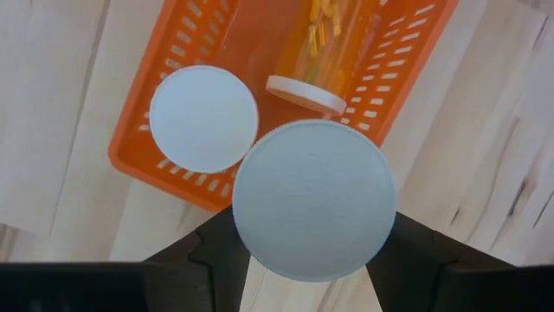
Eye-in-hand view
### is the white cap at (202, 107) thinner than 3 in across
yes

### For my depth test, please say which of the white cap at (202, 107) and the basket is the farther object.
the basket

